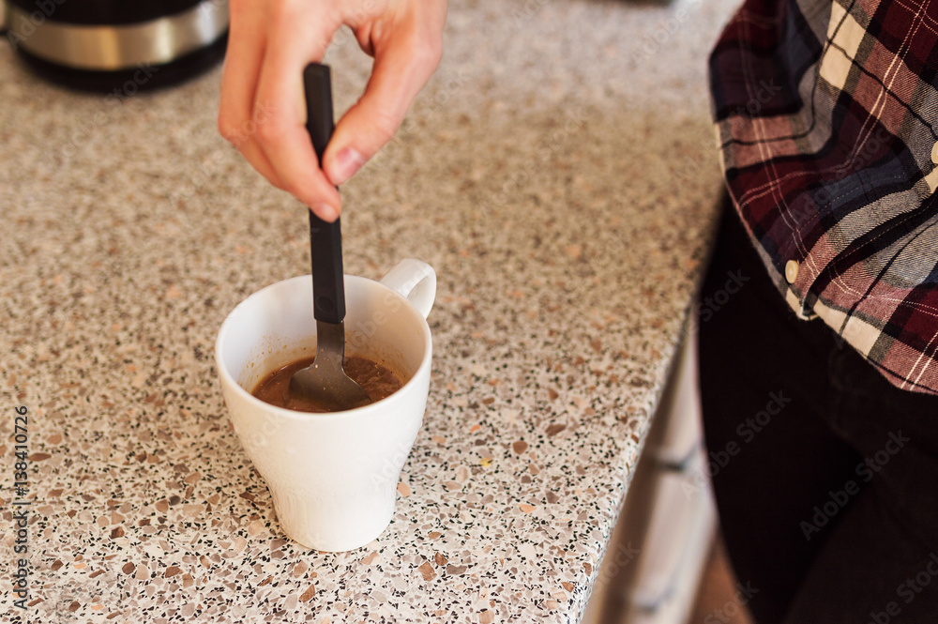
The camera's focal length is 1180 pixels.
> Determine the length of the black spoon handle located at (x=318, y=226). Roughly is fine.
100 mm
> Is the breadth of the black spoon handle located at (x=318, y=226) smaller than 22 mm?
yes
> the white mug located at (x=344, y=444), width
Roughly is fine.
83 mm
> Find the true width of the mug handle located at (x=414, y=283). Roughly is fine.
18 mm
